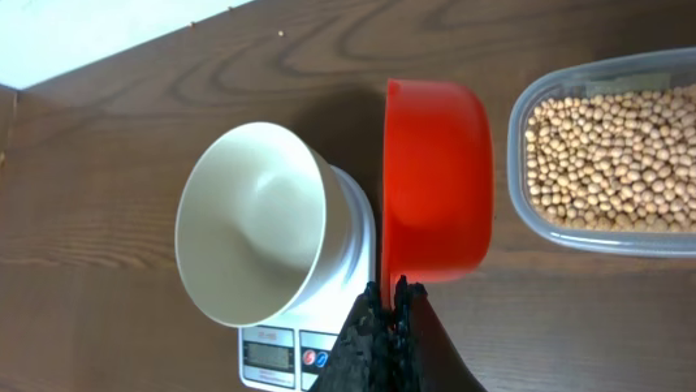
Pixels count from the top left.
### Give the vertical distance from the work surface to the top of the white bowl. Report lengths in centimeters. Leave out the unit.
10

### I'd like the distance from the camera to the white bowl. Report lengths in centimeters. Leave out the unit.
42

